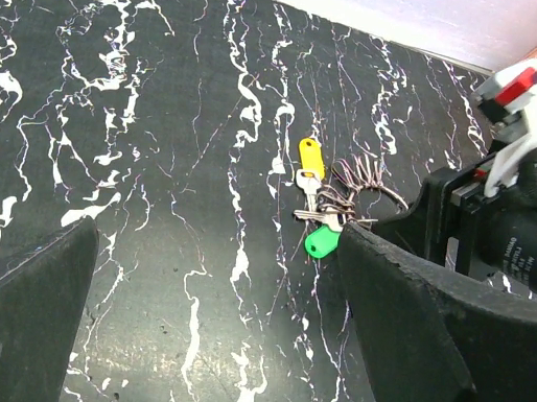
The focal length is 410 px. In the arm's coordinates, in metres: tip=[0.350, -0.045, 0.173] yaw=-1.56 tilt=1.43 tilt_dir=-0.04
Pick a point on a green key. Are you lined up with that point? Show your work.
Green key: at (322, 241)
Spot straight below the gripper: (132, 322)
Offset right in the picture ≈ 0.157 m
Offset up in the picture ≈ 0.080 m
Picture right, in the arm's axes = (cos(yaw), sin(yaw)) = (cos(-1.56), sin(-1.56)) = (0.011, -1.000)
Picture up, in the arm's axes = (-sin(yaw), cos(yaw)) = (1.000, 0.011)
Move = offset right · picture right + offset up · picture up = 0.157 · (0.011, -1.000) + 0.080 · (1.000, 0.011) = (0.082, -0.156) m
Target = tip + move = (0.350, -0.045) + (0.082, -0.156) = (0.432, -0.201) m
Length of the move = √(0.082² + (-0.156)²) = 0.176 m
Lined up (within 0.02 m)? 0.176 ≥ 0.02, so no
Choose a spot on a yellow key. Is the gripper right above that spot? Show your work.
Yellow key: at (309, 149)
Spot straight below the gripper: (132, 322)
Offset right in the picture ≈ 0.154 m
Offset up in the picture ≈ 0.177 m
Picture right, in the arm's axes = (cos(yaw), sin(yaw)) = (cos(-1.56), sin(-1.56)) = (0.011, -1.000)
Picture up, in the arm's axes = (-sin(yaw), cos(yaw)) = (1.000, 0.011)
Move = offset right · picture right + offset up · picture up = 0.154 · (0.011, -1.000) + 0.177 · (1.000, 0.011) = (0.179, -0.152) m
Target = tip + move = (0.350, -0.045) + (0.179, -0.152) = (0.529, -0.197) m
Length of the move = √(0.179² + (-0.152)²) = 0.235 m
Lined up (within 0.02 m)? 0.235 ≥ 0.02, so no
